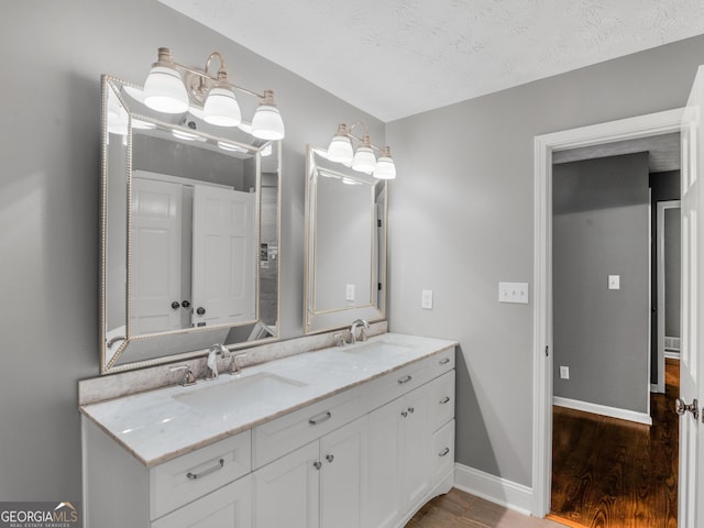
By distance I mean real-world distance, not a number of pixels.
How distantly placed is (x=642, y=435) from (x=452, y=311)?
2.06 metres

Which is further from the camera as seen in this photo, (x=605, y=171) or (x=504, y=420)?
(x=605, y=171)

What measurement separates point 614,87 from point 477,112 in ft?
2.28

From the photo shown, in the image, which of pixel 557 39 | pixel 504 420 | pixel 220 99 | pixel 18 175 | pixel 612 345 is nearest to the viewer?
pixel 18 175

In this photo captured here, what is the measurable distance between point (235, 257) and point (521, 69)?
1779 mm

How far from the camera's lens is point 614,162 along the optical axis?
136 inches

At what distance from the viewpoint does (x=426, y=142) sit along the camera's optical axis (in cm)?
258

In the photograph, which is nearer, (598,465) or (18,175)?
(18,175)

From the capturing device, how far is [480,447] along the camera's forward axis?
91.9 inches

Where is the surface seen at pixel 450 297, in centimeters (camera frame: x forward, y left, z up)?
(247, -63, -21)

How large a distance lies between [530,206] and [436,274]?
0.70 meters

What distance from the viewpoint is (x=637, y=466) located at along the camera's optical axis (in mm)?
2568

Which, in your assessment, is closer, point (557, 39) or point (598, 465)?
point (557, 39)

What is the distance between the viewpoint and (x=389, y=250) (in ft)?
9.03

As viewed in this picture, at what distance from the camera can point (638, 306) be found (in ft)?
10.8

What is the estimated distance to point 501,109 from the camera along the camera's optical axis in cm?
229

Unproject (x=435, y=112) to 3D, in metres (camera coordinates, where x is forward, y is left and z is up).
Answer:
(2.54, -0.55, 1.00)

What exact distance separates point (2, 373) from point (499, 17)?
2.21 metres

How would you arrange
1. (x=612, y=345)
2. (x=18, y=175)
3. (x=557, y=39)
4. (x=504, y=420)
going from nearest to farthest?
(x=18, y=175) < (x=557, y=39) < (x=504, y=420) < (x=612, y=345)

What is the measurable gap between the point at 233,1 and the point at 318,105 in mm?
773

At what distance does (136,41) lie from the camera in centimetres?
147

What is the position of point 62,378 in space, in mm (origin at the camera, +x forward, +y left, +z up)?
(1282, 963, -382)

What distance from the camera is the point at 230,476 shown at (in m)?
1.13
